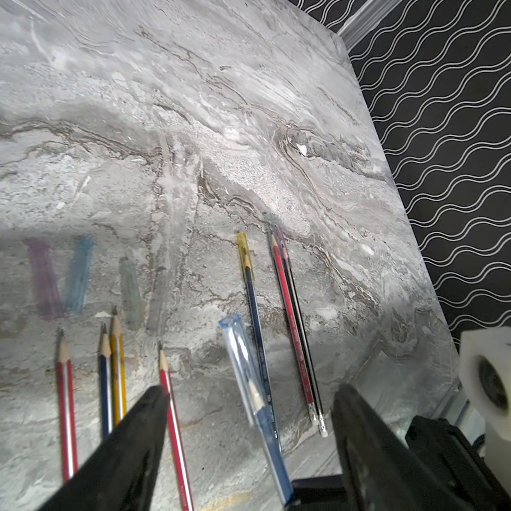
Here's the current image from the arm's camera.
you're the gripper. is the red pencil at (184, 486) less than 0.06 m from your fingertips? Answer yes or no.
no
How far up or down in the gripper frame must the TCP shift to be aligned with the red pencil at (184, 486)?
0.134 m down
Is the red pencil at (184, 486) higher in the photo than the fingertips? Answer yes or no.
no
